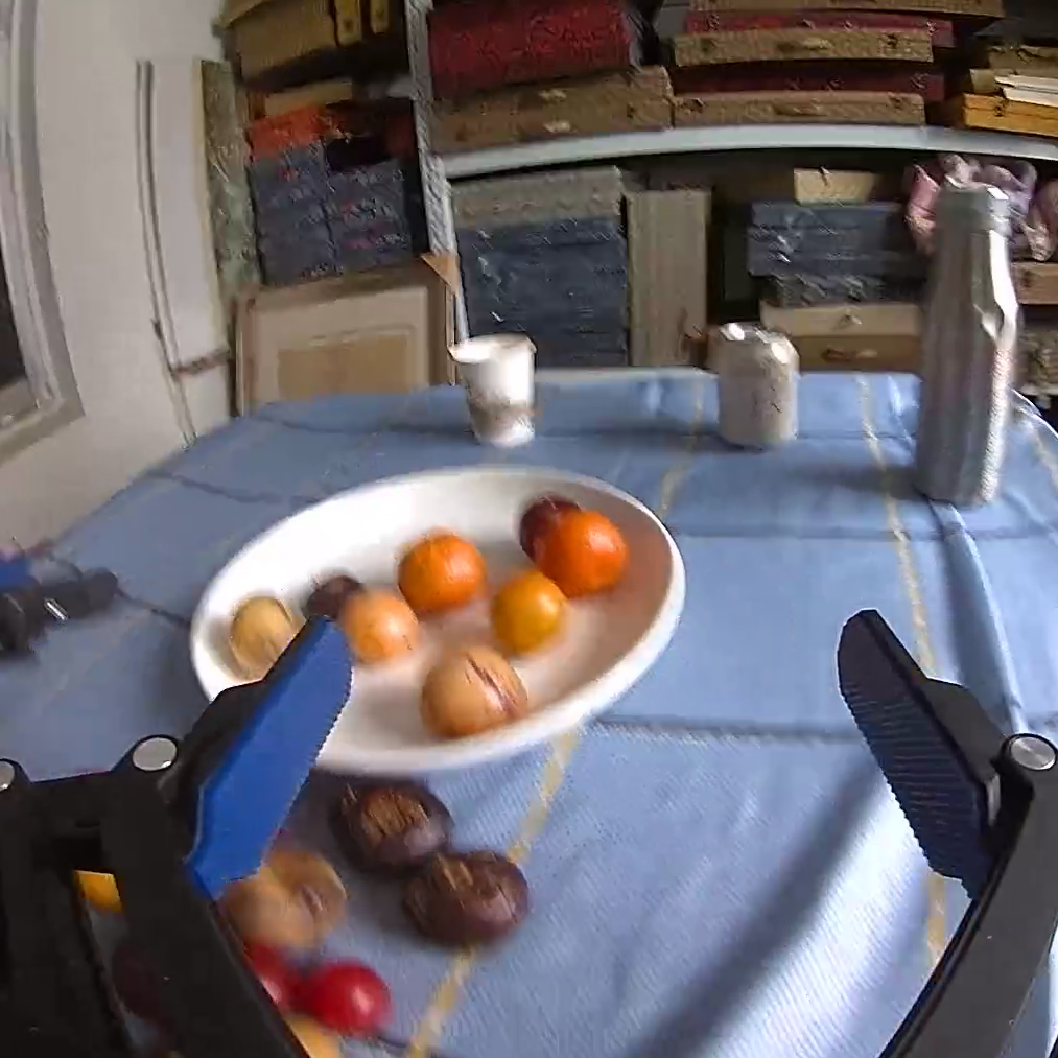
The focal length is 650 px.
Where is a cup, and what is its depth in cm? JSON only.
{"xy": [497, 365], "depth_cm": 54.4}
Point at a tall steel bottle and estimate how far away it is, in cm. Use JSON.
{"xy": [967, 365], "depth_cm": 36.4}
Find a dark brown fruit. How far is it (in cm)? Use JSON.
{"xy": [463, 897], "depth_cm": 16.3}
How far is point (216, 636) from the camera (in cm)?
28.0
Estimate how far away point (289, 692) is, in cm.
8.7
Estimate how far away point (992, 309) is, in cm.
34.3
